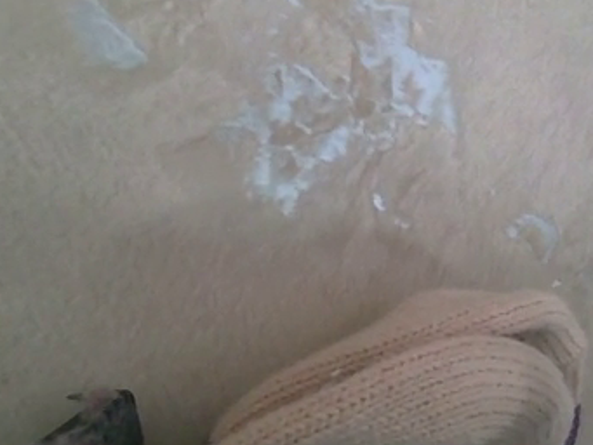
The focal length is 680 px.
Is it pixel (233, 245) or pixel (536, 28) that's farther from the camera? -> pixel (536, 28)
So how far away from us is pixel (341, 37) in this picture? -> 11.1 centimetres
Compute the depth of pixel (232, 275) in camera coordinates. -> 10.8 centimetres
